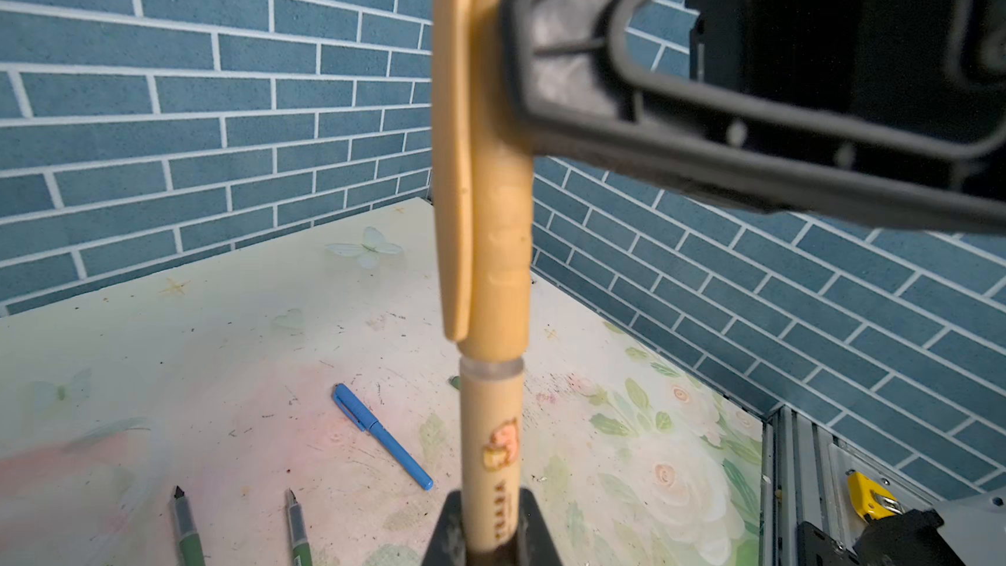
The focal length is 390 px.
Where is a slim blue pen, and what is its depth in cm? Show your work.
Location: (347, 401)
Opposite edges: (335, 389), (430, 488)
Apparent size = sqrt((430 - 335)**2 + (488 - 389)**2) = 137 px
Real size ~ 13.3 cm
Depth = focal length * real size / apparent size = 390 * 13.3 / 137 = 37.9 cm
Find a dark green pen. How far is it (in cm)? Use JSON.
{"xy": [184, 520], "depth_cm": 29.0}
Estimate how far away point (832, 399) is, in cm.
57.2
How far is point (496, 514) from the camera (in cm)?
7.4
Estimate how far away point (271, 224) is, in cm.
55.9
